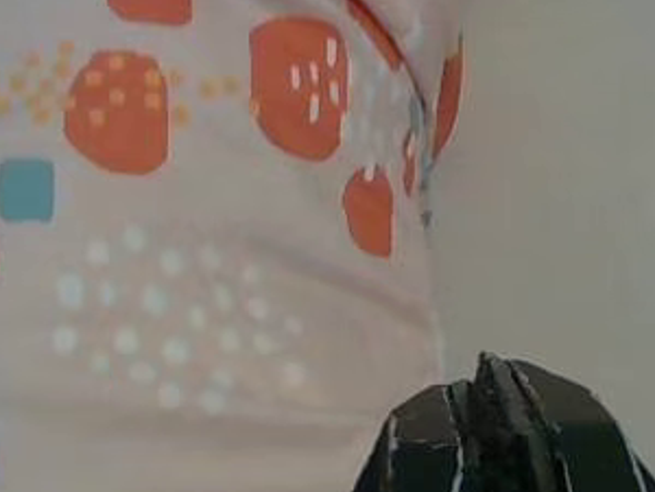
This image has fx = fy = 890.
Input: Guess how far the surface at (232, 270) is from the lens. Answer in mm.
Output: Roughly 192 millimetres.
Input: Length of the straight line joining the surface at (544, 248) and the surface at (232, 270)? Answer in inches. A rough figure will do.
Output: Somewhere around 5 inches.
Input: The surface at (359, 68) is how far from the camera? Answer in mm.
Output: About 220 millimetres.
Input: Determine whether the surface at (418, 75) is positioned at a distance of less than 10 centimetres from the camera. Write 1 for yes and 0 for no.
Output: 0
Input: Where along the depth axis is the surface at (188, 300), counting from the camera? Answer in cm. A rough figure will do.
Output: It's roughly 19 centimetres from the lens.
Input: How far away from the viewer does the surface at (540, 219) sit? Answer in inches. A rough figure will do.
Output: 11 inches, roughly.
